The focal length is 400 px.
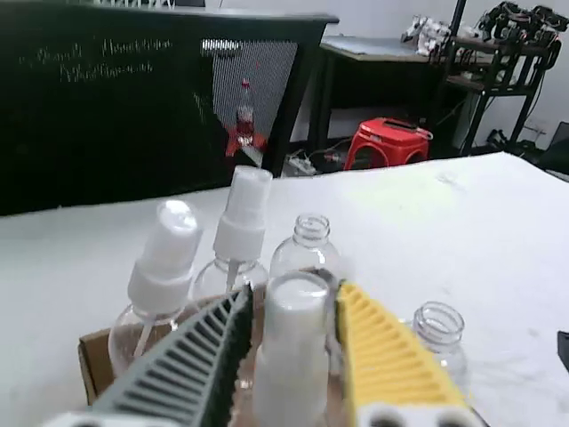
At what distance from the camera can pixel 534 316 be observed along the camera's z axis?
0.34m

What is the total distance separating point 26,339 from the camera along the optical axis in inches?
11.41

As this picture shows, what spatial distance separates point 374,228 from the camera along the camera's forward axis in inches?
17.80

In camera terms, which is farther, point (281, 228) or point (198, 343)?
point (281, 228)

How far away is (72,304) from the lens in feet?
1.05

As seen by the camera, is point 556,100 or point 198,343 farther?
point 556,100

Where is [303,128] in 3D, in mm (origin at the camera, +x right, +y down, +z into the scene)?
(99, -473, 2206)

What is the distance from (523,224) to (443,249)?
0.13 m

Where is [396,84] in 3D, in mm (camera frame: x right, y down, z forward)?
(565, -667, 2059)

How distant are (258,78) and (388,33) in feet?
6.25

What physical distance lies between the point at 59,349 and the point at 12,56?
0.28 meters

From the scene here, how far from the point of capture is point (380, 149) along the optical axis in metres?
1.58

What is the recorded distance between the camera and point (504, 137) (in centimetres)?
221.2

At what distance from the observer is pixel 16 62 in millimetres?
388

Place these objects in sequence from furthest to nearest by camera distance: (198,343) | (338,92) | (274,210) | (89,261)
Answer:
1. (338,92)
2. (274,210)
3. (89,261)
4. (198,343)

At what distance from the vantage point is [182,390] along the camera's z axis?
0.265ft

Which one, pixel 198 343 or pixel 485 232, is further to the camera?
pixel 485 232

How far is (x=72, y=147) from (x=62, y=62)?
0.10 meters

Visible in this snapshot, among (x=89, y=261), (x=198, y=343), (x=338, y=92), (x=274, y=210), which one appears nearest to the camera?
(x=198, y=343)

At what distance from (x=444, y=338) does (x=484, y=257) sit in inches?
6.78

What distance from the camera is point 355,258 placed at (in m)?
0.40

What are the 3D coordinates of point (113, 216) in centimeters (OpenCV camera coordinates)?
(-18.7, 0.2, 43.6)

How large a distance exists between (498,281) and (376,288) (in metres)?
0.12
